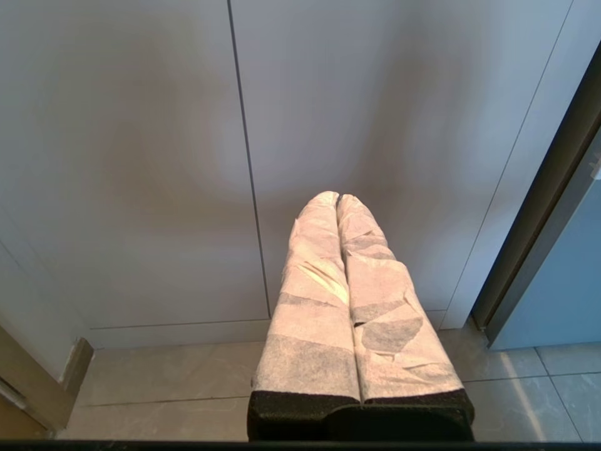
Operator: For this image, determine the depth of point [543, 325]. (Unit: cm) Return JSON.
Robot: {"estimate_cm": 102.8}
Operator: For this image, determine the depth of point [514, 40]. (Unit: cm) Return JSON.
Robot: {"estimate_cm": 60.1}
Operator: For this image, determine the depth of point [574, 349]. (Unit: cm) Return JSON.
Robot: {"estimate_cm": 111.9}
